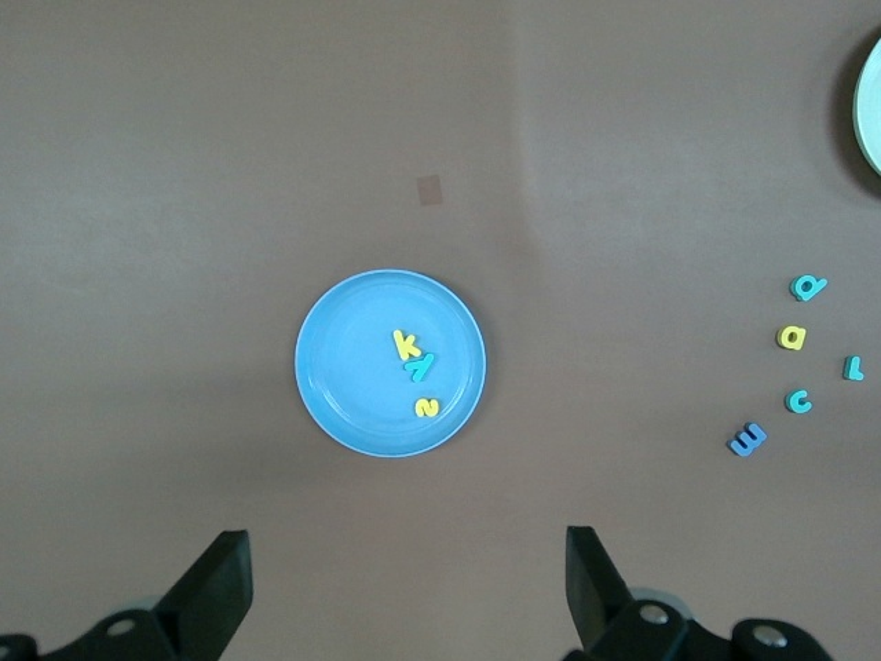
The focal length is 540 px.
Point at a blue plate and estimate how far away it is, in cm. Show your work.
Location: (387, 405)
Edges: (295, 363), (485, 363)
Size in the image = 485 - 295 = 190 px
True size: about 19.8 cm
Distance = focal length * true size / size in the image = 540 * 19.8 / 190 = 56.3 cm
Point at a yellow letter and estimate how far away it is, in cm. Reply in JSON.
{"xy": [427, 406], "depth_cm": 57.5}
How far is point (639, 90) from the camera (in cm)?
54.5
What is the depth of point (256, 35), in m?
0.54
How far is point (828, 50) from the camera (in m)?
0.54
